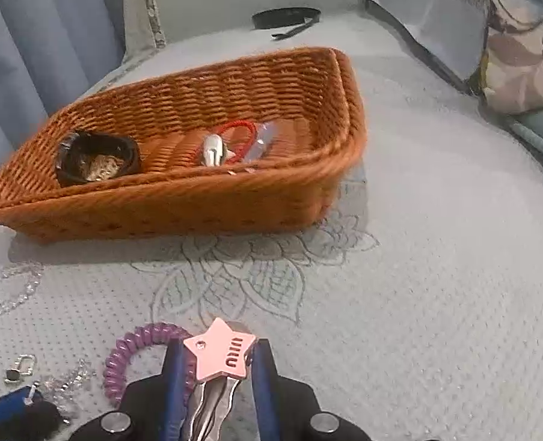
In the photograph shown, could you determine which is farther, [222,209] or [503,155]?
[503,155]

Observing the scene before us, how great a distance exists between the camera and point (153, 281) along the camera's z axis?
209 mm

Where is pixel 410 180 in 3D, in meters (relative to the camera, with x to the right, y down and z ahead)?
(0.100, -0.030, 0.252)

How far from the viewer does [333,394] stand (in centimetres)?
14.3

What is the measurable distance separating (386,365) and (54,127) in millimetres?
356

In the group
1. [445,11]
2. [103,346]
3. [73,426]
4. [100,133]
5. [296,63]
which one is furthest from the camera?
[445,11]

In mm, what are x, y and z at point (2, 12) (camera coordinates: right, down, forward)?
(-590, -516, 589)

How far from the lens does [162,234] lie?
0.784 feet

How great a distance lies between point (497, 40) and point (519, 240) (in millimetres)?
199

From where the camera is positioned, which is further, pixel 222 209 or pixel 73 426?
pixel 222 209

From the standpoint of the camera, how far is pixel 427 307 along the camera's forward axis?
0.561ft

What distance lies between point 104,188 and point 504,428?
231mm

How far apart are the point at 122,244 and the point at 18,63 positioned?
0.714 m

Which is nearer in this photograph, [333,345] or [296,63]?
[333,345]

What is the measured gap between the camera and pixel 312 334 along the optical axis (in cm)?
16.7

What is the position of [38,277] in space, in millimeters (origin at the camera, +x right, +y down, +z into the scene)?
(-172, 39, 234)

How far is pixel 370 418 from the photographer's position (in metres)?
0.132

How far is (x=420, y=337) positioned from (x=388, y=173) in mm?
134

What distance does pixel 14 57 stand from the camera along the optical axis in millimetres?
626

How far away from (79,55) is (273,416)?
3.613ft

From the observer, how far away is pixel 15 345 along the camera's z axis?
186 millimetres

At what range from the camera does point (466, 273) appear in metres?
0.185

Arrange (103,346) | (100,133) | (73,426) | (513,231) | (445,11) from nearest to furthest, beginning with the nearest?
(73,426) < (103,346) < (513,231) < (100,133) < (445,11)
